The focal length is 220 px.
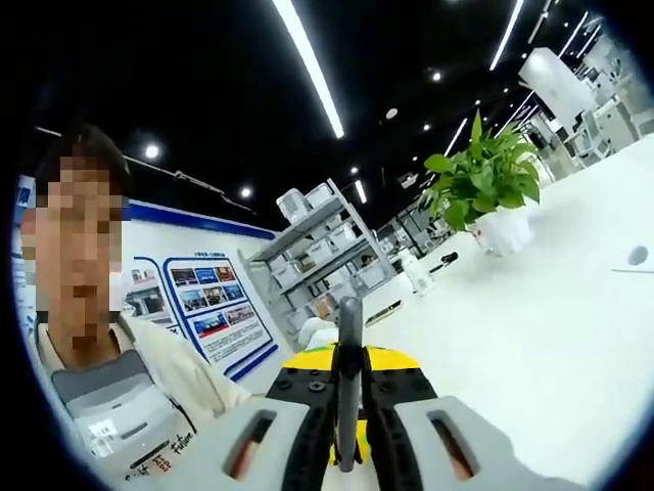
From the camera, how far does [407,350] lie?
398 millimetres

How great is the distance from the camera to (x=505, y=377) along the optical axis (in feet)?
0.509

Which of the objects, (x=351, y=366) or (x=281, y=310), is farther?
(x=281, y=310)

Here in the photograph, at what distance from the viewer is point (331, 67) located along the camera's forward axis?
5.908 feet

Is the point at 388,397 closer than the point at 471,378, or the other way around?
the point at 388,397

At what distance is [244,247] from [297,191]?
3.591 ft

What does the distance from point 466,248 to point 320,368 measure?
1039 mm

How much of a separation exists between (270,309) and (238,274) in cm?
58.7

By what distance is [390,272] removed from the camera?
2.342m

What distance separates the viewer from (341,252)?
248.0 centimetres

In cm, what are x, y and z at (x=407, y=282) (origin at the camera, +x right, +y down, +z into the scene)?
(34.1, 17.4, 114.7)

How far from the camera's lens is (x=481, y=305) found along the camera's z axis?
353 mm

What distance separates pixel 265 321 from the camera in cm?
226.5

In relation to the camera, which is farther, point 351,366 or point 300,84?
point 300,84

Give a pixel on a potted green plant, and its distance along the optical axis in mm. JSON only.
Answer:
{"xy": [487, 184], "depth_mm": 342}

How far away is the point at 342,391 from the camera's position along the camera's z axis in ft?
0.355

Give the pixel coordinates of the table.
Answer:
(542, 338)

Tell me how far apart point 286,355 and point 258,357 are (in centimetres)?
47.5

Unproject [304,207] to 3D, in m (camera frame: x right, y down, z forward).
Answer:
(-0.516, -0.551, 2.615)
